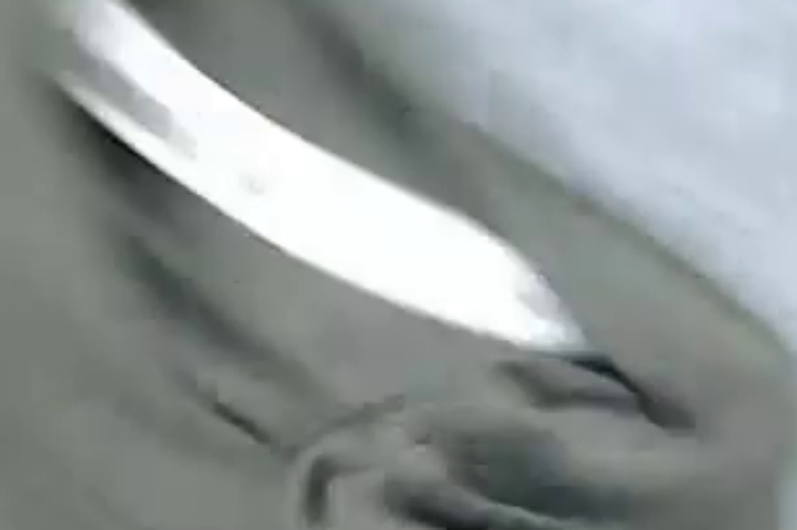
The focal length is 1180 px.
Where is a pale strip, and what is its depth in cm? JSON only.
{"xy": [299, 185], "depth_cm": 12.3}
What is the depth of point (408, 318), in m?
0.12
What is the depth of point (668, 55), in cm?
12.2
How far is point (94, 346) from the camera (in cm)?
12.5
